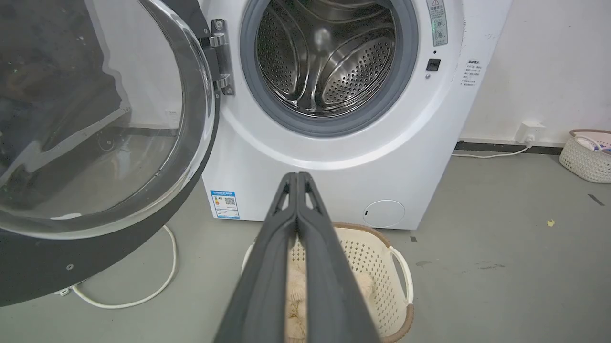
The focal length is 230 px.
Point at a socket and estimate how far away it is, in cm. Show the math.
Location: (531, 129)
Edge pixels: (524, 143), (535, 121)
Span in the image = sqrt((535 - 524)^2 + (143 - 121)^2) = 25 px
Actual span ≈ 11.1 cm
Depth = focal length * actual span / span in the image = 230 * 11.1 / 25 = 102.1 cm
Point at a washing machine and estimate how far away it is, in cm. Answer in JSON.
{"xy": [357, 70], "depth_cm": 75.4}
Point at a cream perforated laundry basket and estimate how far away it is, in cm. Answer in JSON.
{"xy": [370, 253], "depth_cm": 53.2}
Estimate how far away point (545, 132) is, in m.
1.024
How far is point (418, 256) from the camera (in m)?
0.638
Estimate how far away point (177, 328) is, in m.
0.479
